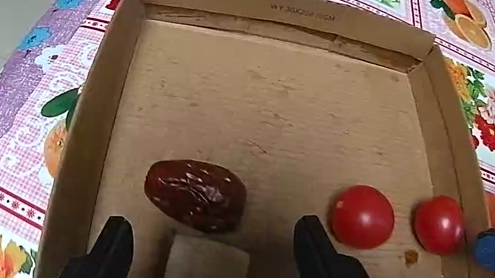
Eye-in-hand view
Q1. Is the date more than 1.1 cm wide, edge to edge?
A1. Yes

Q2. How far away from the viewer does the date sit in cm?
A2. Depth: 15 cm.

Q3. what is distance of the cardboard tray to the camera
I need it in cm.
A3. Somewhere near 21 cm.

